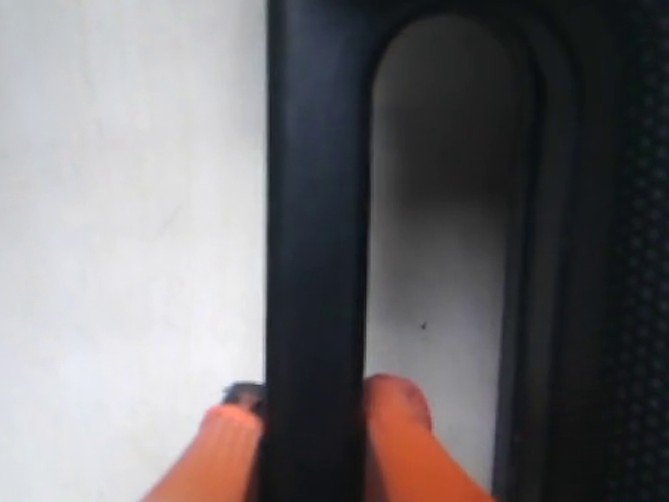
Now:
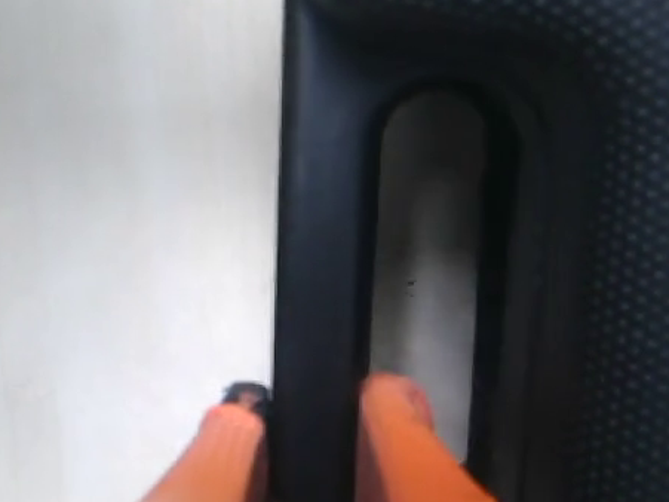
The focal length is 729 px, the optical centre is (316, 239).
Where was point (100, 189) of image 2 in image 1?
out of view
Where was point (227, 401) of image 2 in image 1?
on the gripper
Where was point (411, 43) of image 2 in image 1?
moved
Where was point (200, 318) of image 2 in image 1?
[93, 264]
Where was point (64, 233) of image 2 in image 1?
out of view
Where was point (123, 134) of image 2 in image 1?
out of view
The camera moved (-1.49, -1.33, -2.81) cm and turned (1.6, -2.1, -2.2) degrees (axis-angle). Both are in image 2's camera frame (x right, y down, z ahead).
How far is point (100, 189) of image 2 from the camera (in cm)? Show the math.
Match in image 1: out of view, so can't triangulate
Estimated depth ≈ 20.8 cm
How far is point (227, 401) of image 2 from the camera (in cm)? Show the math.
Match in image 1: it moves with the camera, so can't triangulate
Estimated depth ≈ 10.7 cm
